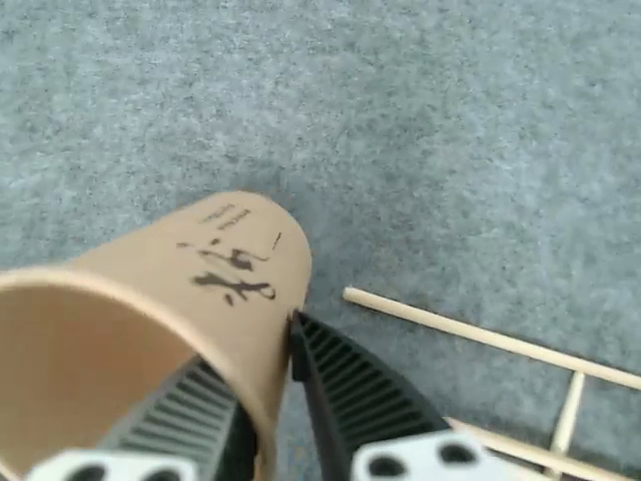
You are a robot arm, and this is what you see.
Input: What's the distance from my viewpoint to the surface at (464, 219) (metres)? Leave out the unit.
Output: 0.190
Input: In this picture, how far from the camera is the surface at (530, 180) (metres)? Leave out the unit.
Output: 0.195
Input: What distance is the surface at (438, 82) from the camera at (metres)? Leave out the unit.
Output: 0.197
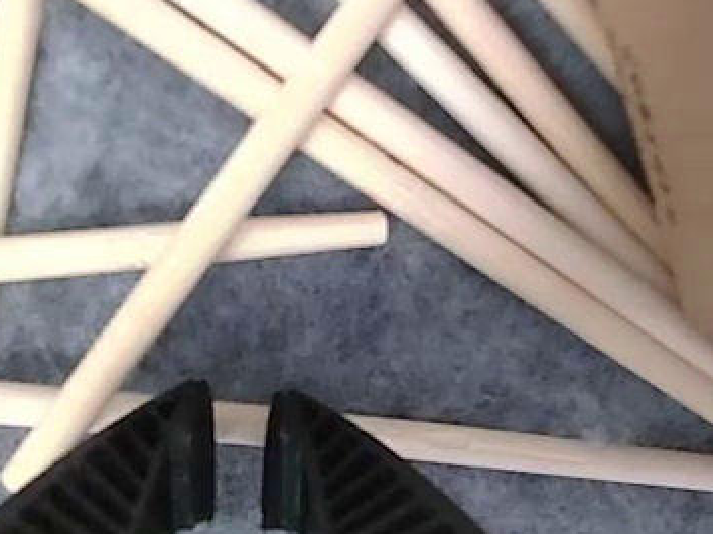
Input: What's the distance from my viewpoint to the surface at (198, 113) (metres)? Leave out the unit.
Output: 0.119
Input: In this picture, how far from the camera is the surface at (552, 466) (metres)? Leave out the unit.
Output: 0.136
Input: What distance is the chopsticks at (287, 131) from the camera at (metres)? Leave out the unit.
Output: 0.115
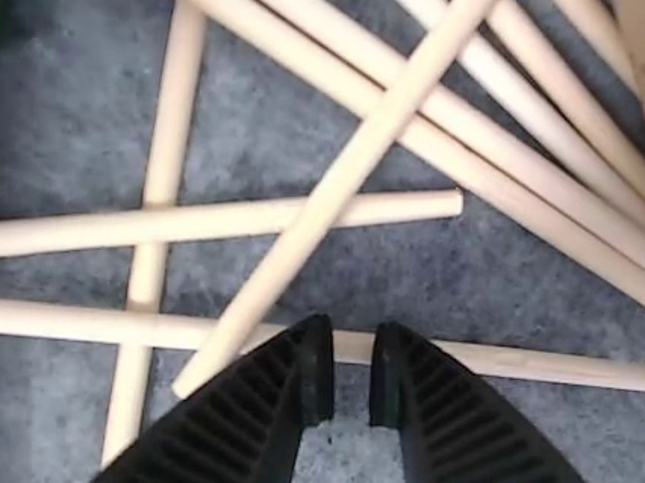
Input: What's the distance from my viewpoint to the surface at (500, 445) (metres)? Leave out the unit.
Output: 0.092
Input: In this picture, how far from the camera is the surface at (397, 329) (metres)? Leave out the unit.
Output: 0.120
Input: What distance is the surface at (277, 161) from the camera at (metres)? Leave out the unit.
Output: 0.123
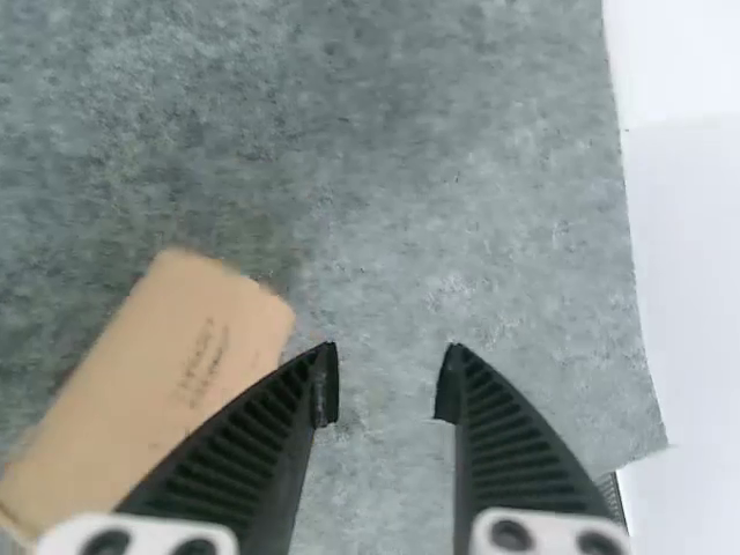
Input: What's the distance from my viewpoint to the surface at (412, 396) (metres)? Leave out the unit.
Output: 0.261
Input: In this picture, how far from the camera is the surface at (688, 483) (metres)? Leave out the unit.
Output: 0.361
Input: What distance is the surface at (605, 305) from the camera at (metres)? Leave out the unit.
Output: 0.312
